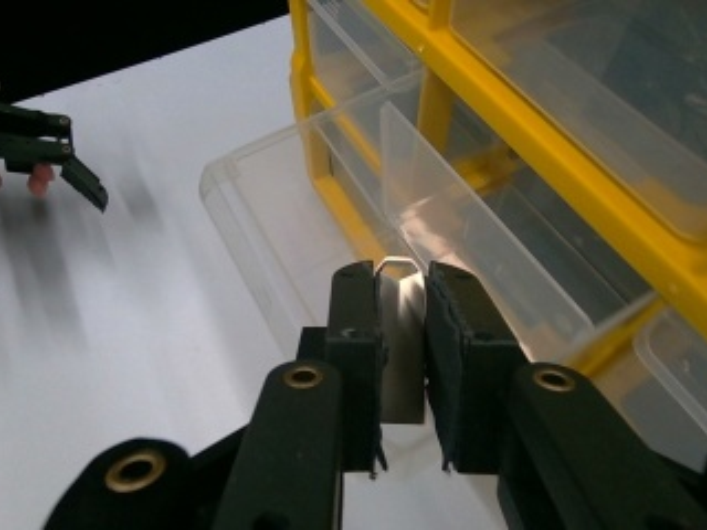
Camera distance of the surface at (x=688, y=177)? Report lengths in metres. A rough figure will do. 0.12 m.
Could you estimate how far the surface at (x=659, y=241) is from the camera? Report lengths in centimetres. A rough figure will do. 13 cm.
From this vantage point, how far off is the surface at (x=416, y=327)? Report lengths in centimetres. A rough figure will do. 9 cm.
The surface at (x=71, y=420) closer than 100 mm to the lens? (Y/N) N.
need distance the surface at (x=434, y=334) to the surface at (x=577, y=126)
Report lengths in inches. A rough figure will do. 4 in.
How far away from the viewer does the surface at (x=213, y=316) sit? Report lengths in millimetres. 357 mm.
